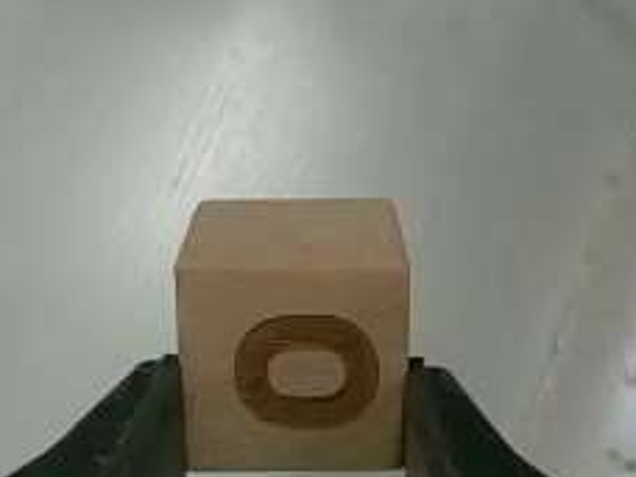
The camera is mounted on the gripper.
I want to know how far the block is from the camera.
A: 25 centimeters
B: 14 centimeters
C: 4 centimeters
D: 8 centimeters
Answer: B
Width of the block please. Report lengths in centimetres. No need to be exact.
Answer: 3 centimeters
